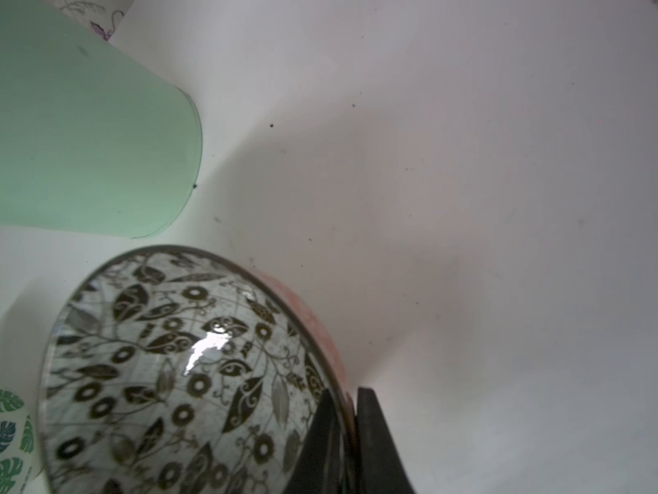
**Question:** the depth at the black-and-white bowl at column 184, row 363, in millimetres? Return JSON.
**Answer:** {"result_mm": 131}

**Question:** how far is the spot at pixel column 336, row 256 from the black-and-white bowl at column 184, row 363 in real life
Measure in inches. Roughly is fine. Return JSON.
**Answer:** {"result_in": 3}

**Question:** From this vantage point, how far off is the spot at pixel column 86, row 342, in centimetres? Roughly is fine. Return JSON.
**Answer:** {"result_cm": 12}

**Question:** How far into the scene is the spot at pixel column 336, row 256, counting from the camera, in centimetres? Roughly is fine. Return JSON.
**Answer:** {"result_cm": 14}

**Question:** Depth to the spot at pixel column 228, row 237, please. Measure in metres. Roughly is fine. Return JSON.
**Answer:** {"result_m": 0.17}

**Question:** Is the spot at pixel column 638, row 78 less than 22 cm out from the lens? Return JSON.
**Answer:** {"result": true}

